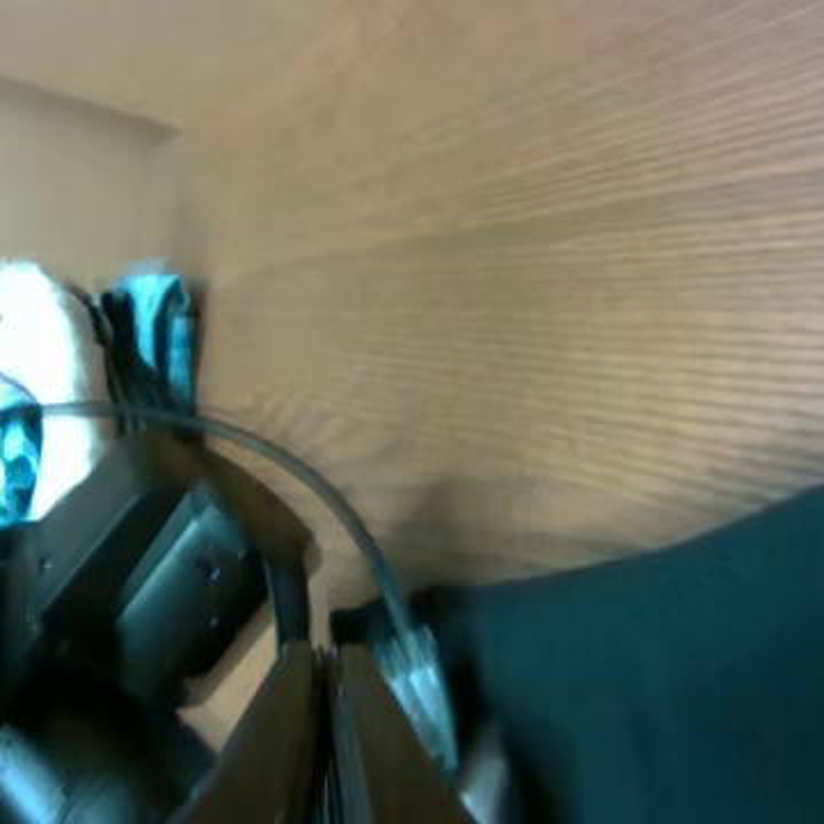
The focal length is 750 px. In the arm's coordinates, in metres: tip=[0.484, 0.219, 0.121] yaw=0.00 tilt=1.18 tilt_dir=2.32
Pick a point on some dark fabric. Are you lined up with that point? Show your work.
Dark fabric: pixel (774, 674)
Going straight down, the gripper lands at: (812, 671)
Gap right in the image ≈ -0.008 m
Gap up in the image ≈ -0.001 m
Image right, in the arm's axes = (cos(yaw), sin(yaw)) = (cos(0.00), sin(0.00)) = (1.000, 0.000)
Image up, in the arm's axes = (-sin(yaw), cos(yaw)) = (0.000, 1.000)
Move = gap right * image right + gap up * image up = -0.008 * (1.000, 0.000) + (-0.001) * (0.000, 1.000) = (-0.008, -0.001) m
New position = tip + move = (0.484, 0.219) + (-0.008, -0.001) = (0.476, 0.218) m
Length of the move = sqrt((-0.008)^2 + (-0.001)^2) = 0.008 m
Lined up (within 0.02 m)? 0.008 < 0.02, so yes
